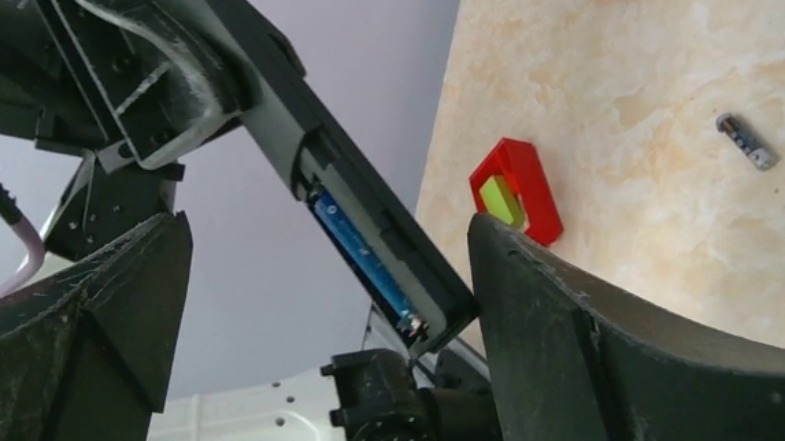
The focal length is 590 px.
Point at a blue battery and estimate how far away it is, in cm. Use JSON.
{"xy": [334, 221], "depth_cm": 14.6}
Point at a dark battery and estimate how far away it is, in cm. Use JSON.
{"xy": [730, 125], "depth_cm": 34.9}
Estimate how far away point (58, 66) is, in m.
0.286
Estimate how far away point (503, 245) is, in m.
0.120
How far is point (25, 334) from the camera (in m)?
0.075
